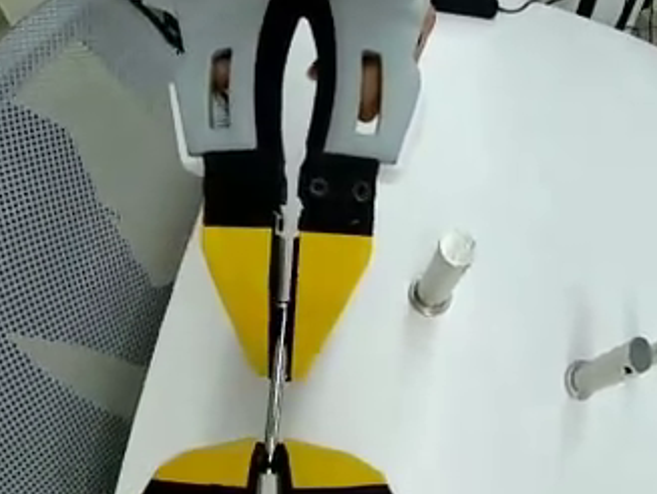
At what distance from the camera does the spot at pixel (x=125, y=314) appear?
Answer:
Roughly 257 millimetres.
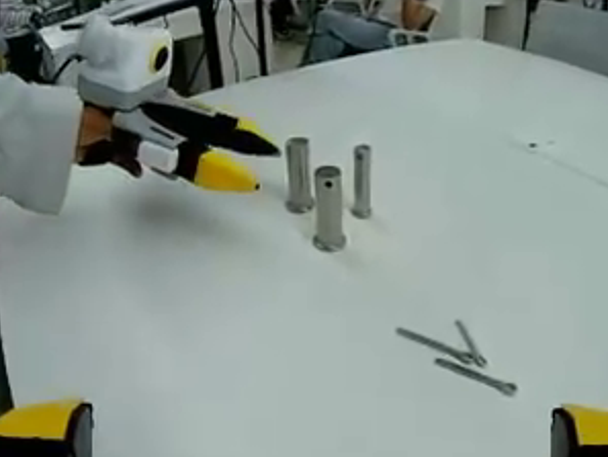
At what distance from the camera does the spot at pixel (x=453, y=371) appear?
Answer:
Roughly 236 millimetres.
